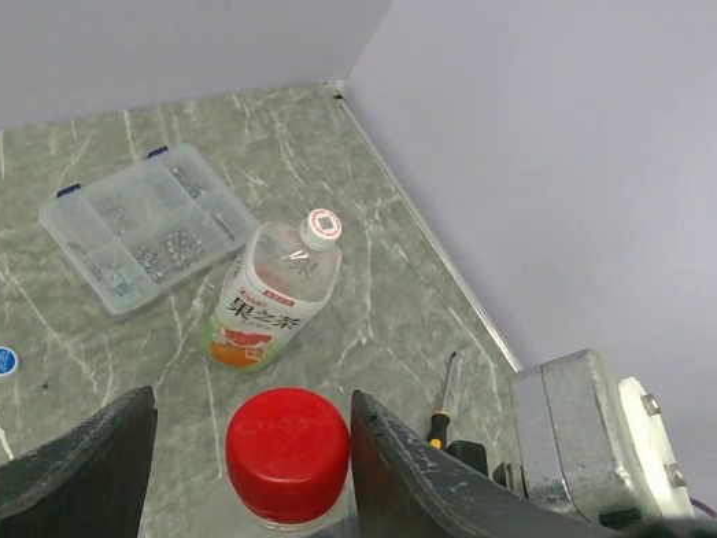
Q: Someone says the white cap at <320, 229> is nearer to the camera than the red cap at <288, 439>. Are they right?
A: no
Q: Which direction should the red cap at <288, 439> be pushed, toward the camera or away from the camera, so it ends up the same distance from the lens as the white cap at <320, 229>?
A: away from the camera
